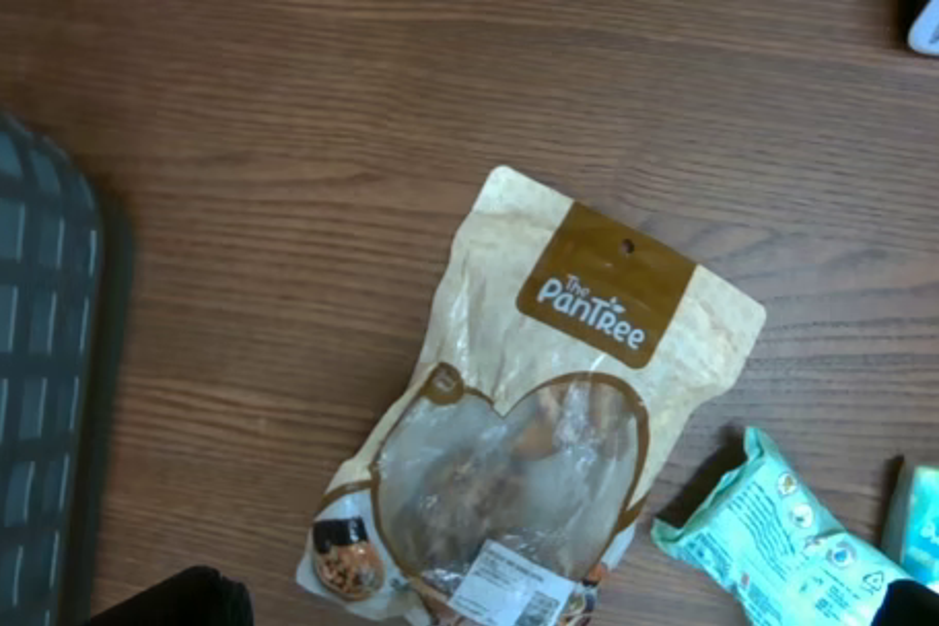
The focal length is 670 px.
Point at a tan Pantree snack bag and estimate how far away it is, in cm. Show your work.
Pixel: (589, 336)
Opposite edges: (413, 379), (643, 498)
Apparent span = sqrt((643 - 413)^2 + (498 - 379)^2) = 259 px
Real span ≈ 12.9 cm
Distance = focal length * real span / apparent span = 670 * 12.9 / 259 = 33.4 cm
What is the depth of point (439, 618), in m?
0.315
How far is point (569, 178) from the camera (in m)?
0.344
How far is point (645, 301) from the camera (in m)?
0.317
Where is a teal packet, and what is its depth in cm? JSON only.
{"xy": [806, 577], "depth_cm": 31.6}
